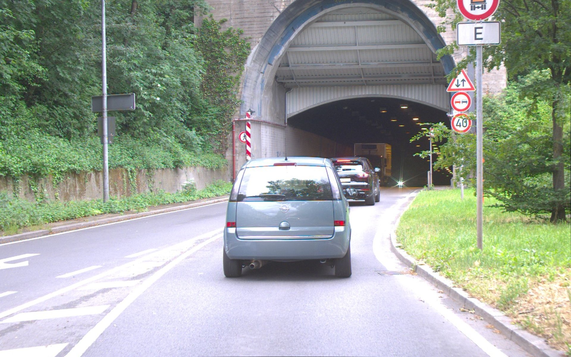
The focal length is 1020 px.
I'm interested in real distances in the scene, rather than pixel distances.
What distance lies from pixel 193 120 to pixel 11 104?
24.0 metres

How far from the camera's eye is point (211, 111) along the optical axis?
2026 inches

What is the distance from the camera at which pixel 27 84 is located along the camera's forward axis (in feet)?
95.4

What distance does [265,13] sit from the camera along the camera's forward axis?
168 feet

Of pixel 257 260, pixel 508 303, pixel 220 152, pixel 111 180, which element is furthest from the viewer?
pixel 220 152

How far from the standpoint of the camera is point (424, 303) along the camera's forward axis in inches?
436

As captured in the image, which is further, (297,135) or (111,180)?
(297,135)

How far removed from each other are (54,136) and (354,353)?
22794 millimetres

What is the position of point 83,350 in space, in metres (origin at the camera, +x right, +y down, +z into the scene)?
(-1.64, 1.43, 8.35)

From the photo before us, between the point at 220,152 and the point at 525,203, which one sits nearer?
the point at 525,203

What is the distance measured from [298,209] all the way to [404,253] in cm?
468

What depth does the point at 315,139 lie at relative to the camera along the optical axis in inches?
2690

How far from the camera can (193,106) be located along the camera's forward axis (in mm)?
48816

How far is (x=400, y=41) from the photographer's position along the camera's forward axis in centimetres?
5457

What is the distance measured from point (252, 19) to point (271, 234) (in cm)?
4008

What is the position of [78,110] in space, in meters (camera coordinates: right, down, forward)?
(-6.65, -2.07, 33.00)

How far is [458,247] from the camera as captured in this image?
50.3ft

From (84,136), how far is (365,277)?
813 inches

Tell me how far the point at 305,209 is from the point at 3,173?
14.0 meters

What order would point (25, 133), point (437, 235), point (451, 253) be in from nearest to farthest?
1. point (451, 253)
2. point (437, 235)
3. point (25, 133)

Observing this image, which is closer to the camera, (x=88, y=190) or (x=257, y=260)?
(x=257, y=260)

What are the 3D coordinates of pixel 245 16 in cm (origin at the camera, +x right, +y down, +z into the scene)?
(-194, -799, 5163)

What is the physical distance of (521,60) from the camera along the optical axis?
1950cm
